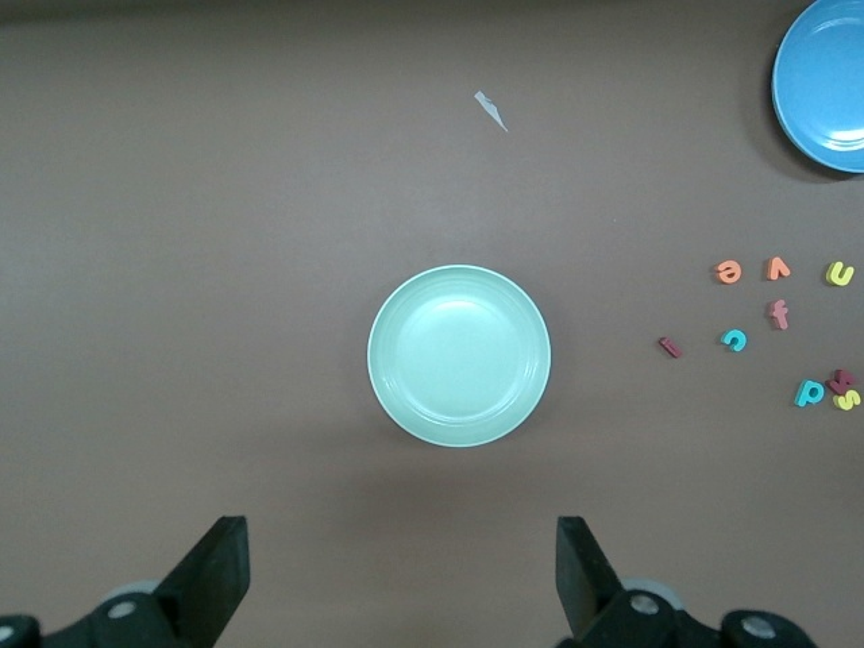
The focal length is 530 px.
Prompt: sideways move needed to align with the green plate at 461,357?
Response: 37 millimetres to the right

Prompt: What is the forward (approach-axis) distance from the jaw tips to the green plate at 461,357?
Response: 422 millimetres

